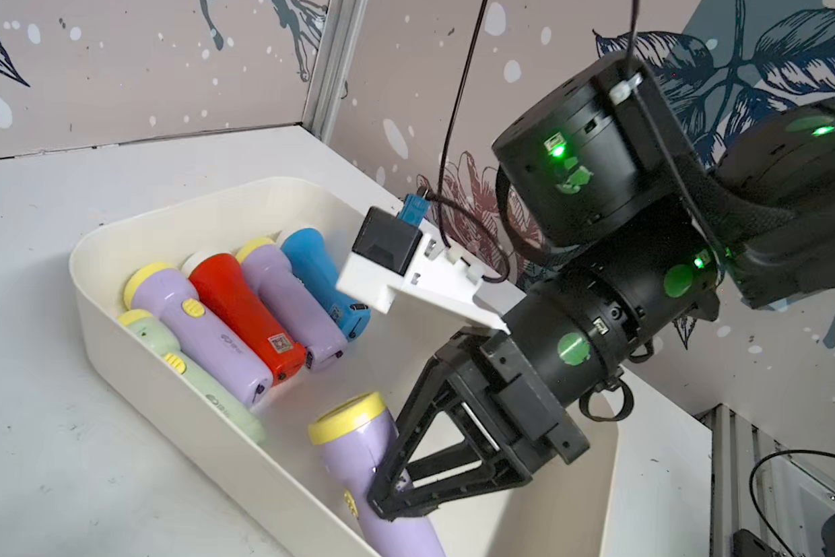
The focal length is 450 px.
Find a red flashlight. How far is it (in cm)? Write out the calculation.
Position in the image: (213, 271)
Edges: (197, 252), (292, 375)
Apparent size = sqrt((292 - 197)^2 + (375 - 252)^2) = 155 px
Actual size: about 12.1 cm
Distance = focal length * actual size / apparent size = 450 * 12.1 / 155 = 35.1 cm
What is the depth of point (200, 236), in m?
0.37
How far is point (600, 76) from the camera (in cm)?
19.5
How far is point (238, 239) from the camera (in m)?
0.41
